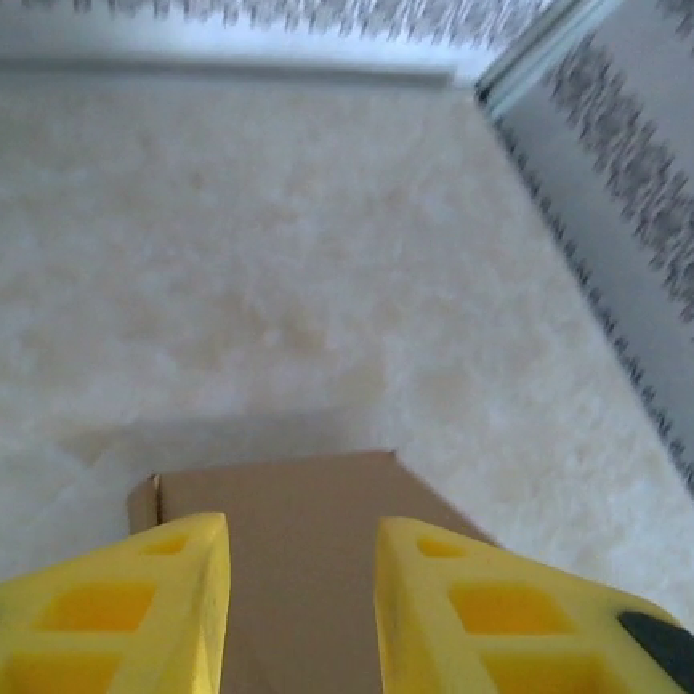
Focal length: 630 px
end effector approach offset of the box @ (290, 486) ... 0.199 m.
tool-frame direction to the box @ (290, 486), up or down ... Down.
